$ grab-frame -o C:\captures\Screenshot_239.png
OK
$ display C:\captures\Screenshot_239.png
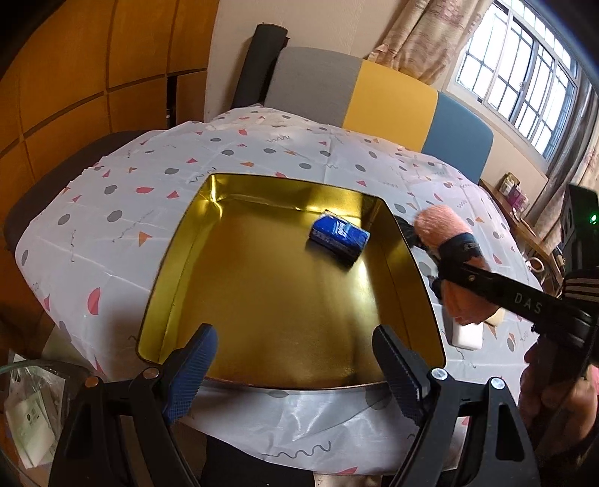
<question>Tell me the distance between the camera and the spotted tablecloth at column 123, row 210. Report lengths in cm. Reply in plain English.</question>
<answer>The spotted tablecloth at column 123, row 210 has a depth from the camera of 29.9 cm.</answer>
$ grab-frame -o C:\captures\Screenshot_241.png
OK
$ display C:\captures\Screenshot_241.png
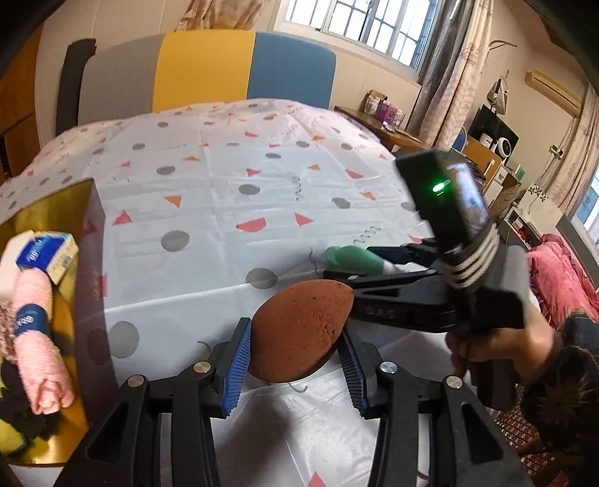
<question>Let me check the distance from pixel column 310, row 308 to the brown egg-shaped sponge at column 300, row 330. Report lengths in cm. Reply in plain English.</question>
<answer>The direct distance between pixel column 310, row 308 and the brown egg-shaped sponge at column 300, row 330 works out to 1.3 cm.</answer>
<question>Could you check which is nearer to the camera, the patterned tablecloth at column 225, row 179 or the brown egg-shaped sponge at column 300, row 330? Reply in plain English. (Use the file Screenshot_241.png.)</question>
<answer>Between the patterned tablecloth at column 225, row 179 and the brown egg-shaped sponge at column 300, row 330, the one closer to the camera is the brown egg-shaped sponge.</answer>
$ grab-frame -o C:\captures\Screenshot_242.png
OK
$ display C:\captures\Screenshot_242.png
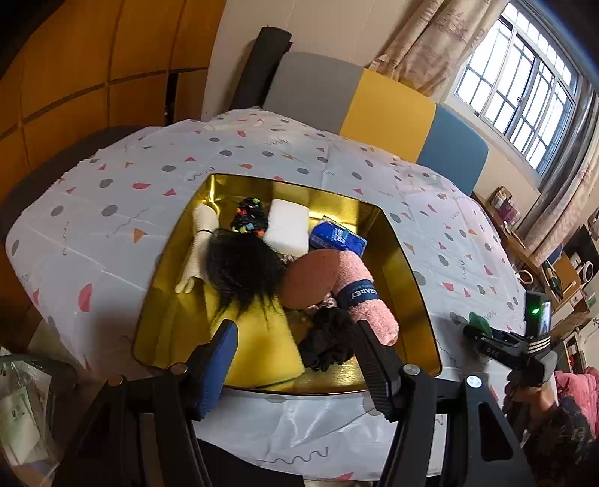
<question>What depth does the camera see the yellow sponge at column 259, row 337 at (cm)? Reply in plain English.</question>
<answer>The yellow sponge at column 259, row 337 has a depth from the camera of 17.9 cm.</answer>
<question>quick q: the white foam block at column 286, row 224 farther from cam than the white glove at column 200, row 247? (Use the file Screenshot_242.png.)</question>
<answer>yes</answer>
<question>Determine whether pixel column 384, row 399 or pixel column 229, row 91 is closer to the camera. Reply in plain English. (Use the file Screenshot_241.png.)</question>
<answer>Of pixel column 384, row 399 and pixel column 229, row 91, the camera is closer to pixel column 384, row 399.</answer>
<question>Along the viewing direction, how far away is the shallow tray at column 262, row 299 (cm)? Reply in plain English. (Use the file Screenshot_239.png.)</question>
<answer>The estimated depth of the shallow tray at column 262, row 299 from the camera is 24.9 cm.</answer>
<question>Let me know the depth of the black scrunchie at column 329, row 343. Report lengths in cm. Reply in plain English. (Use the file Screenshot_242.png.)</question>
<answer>The black scrunchie at column 329, row 343 sits 19.3 cm from the camera.</answer>
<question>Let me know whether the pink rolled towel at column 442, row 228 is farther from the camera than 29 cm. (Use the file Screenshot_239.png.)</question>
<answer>no</answer>
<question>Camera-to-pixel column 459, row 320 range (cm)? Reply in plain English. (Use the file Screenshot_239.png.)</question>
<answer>In camera coordinates, pixel column 459, row 320 has a depth of 15.9 cm.</answer>
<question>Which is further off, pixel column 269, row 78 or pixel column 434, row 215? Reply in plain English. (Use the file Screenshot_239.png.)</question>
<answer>Between pixel column 269, row 78 and pixel column 434, row 215, the object deeper in the scene is pixel column 269, row 78.</answer>
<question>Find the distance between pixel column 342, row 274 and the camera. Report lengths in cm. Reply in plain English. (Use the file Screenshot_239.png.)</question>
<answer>Pixel column 342, row 274 lies at roughly 29.4 cm from the camera.</answer>
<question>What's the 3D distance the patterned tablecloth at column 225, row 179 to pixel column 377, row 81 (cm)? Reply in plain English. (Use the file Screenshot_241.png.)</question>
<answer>The direct distance between the patterned tablecloth at column 225, row 179 and pixel column 377, row 81 works out to 142.1 cm.</answer>
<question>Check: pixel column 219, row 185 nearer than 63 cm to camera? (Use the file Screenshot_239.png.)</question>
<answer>yes</answer>
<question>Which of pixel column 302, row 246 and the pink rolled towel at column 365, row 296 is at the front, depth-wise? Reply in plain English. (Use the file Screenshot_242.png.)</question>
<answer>Between pixel column 302, row 246 and the pink rolled towel at column 365, row 296, the lens is nearest to the pink rolled towel at column 365, row 296.</answer>
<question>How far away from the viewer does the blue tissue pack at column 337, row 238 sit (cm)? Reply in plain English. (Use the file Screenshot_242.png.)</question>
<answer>From the look of it, the blue tissue pack at column 337, row 238 is 30.0 cm from the camera.</answer>
